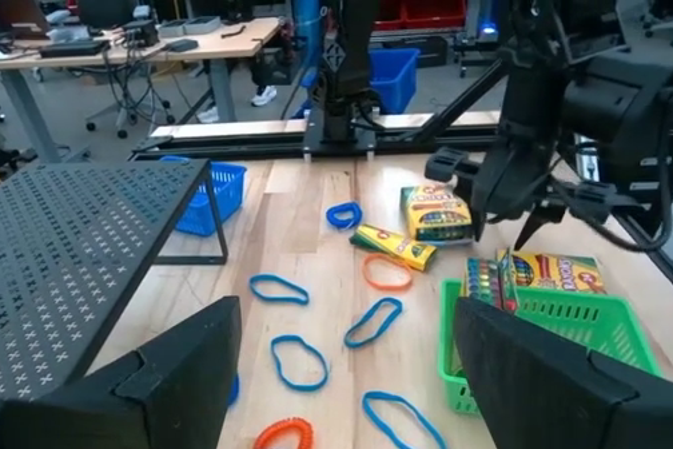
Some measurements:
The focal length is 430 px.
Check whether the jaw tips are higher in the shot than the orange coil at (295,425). yes
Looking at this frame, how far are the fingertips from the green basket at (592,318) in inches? 14.1 inches
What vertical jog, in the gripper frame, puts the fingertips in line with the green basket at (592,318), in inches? down 5.3 inches
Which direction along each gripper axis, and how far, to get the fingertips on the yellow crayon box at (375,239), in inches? right 2.6 inches / down 4.7 inches / forward 15.7 inches
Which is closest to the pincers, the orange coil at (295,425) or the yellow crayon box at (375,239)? the orange coil
